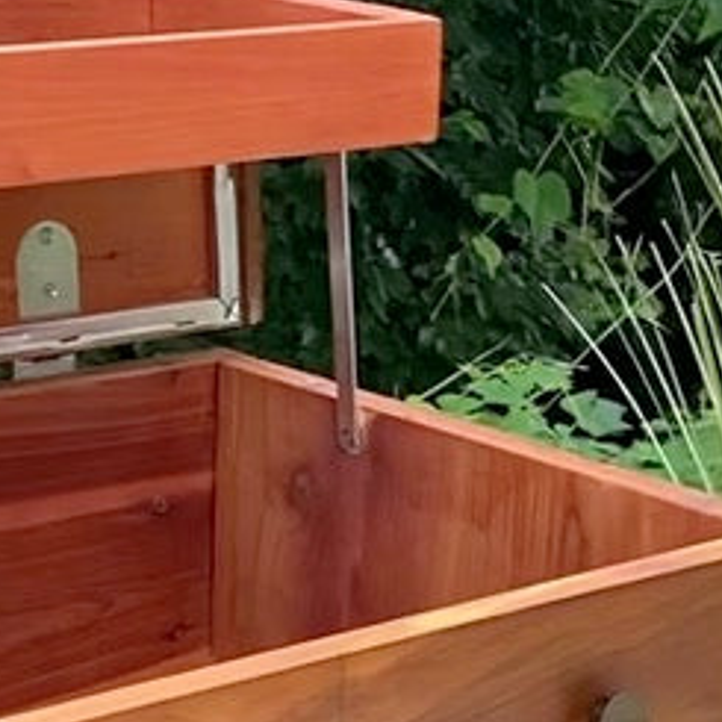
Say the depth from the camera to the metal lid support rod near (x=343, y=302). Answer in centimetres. 179.3 centimetres
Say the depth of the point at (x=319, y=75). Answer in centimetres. 161.2 centimetres
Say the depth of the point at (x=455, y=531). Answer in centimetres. 179.4 centimetres
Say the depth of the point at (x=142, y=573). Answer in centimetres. 195.2 centimetres
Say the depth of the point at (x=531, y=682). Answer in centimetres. 156.7 centimetres
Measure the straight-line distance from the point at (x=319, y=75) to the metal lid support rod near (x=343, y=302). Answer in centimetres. 20.8 centimetres
